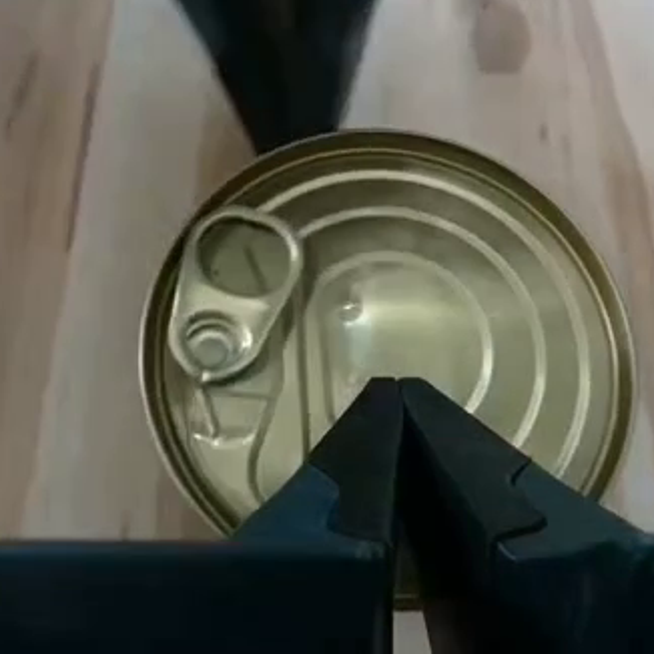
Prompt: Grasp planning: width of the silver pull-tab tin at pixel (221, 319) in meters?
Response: 0.019

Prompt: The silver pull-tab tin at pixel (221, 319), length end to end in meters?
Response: 0.031

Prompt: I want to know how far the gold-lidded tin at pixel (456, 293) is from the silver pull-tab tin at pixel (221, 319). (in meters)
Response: 0.046

